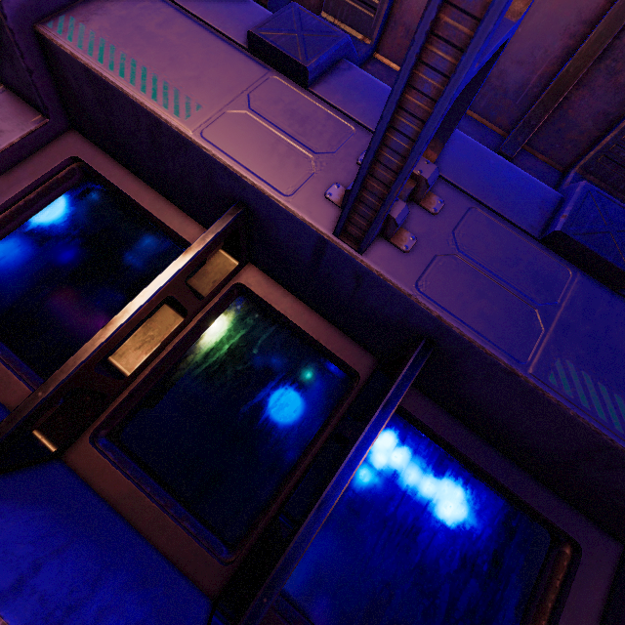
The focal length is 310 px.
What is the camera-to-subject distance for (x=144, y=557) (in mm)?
1375

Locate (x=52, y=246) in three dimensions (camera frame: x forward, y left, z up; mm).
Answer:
(2037, 1697, 430)

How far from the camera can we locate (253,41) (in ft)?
5.51

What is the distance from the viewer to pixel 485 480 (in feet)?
5.88

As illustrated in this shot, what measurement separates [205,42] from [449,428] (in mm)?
2547

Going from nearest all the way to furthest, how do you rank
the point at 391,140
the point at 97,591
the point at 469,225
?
1. the point at 391,140
2. the point at 97,591
3. the point at 469,225

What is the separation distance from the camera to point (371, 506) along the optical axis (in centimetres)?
174

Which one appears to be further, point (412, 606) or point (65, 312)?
point (65, 312)

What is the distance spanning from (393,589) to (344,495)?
1.64ft

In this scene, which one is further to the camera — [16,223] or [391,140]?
[16,223]

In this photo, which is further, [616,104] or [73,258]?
[73,258]

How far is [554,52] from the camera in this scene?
5.38ft

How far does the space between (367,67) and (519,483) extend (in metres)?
2.64

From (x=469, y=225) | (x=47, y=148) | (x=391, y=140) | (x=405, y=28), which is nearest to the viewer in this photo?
(x=391, y=140)

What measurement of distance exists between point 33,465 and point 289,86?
2.24m

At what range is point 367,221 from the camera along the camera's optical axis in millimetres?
1297

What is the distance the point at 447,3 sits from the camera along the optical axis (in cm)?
73

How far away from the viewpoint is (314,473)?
154cm

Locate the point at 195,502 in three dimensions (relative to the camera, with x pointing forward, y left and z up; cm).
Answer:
(167, 62, -101)

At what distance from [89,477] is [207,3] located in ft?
8.73

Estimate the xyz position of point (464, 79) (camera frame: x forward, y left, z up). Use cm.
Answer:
(81, -39, 60)

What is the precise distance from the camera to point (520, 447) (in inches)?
63.2

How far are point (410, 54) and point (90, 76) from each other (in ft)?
5.78
